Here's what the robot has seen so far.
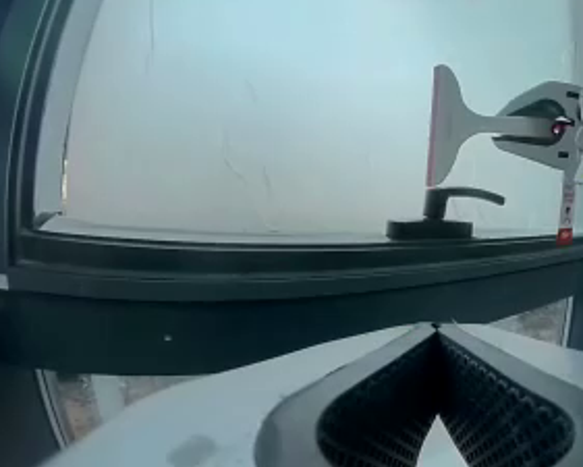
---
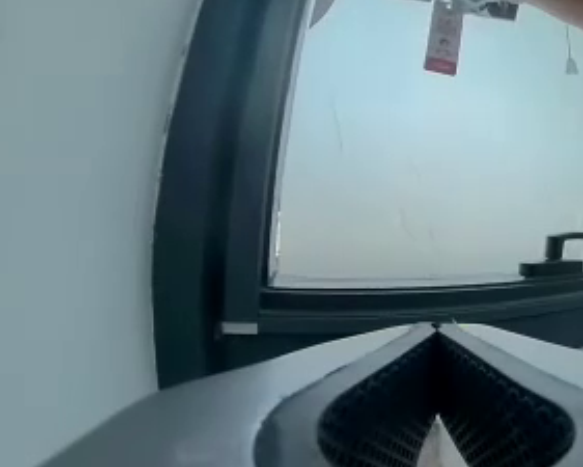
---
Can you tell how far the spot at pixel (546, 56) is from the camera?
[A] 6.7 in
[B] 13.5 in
[B] 13.5 in
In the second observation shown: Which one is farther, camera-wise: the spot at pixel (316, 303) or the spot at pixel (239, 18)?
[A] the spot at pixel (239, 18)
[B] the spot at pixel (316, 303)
[B] the spot at pixel (316, 303)
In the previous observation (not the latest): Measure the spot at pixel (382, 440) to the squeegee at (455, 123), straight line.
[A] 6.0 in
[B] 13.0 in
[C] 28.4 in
[B] 13.0 in
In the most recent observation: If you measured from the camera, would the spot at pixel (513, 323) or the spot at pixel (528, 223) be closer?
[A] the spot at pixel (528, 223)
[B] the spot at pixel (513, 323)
[B] the spot at pixel (513, 323)
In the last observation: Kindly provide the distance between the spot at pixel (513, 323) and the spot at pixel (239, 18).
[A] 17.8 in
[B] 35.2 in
[A] 17.8 in
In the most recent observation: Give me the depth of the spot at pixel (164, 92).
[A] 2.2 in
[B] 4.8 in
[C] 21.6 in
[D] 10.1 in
[D] 10.1 in
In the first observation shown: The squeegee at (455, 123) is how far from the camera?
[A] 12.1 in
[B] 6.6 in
[A] 12.1 in
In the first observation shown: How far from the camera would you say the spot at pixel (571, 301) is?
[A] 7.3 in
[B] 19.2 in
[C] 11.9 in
[B] 19.2 in
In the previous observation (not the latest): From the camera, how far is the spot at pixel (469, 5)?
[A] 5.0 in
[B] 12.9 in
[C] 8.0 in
[B] 12.9 in
